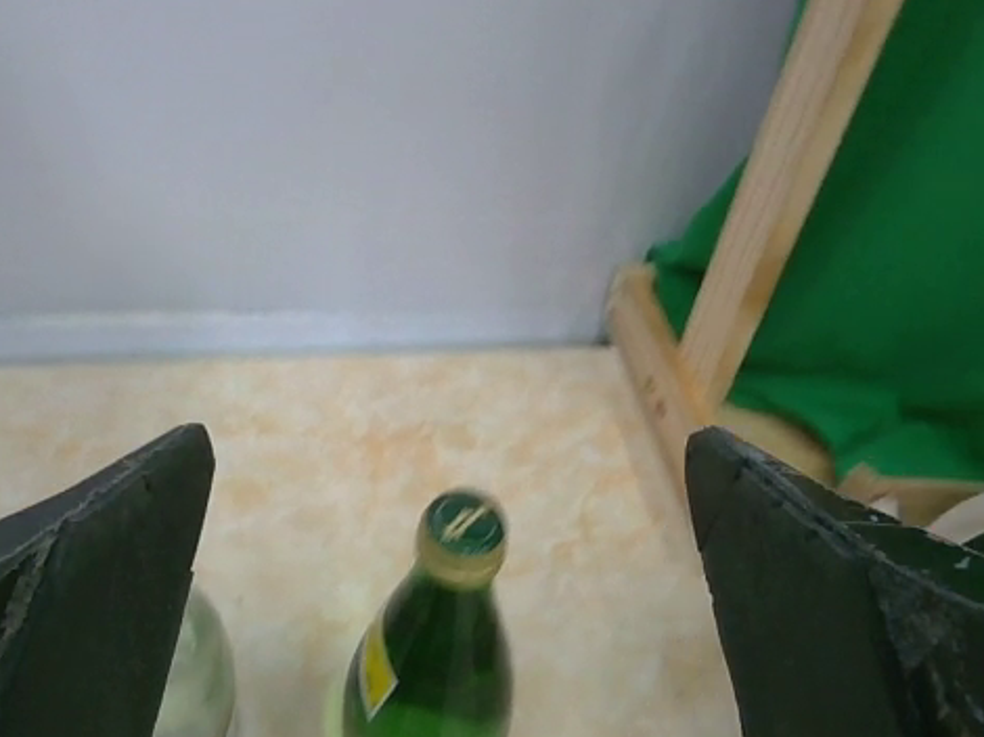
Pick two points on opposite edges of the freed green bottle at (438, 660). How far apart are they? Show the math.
Actual size ≈ 5.7 cm
Edges: (360, 641), (511, 678)
Size in pixels = sqrt((511 - 360)^2 + (678 - 641)^2) = 155 px
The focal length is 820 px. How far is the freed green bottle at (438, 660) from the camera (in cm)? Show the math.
Distance from the camera = focal length * actual size / size in pixels = 820 * 5.7 / 155 = 30.2 cm
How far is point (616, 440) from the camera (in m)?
0.544
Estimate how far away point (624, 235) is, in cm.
60.7
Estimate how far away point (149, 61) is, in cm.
46.1
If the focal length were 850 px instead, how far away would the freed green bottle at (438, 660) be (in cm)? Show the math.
Distance from the camera = focal length * actual size / size in pixels = 850 * 5.7 / 155 = 31.3 cm
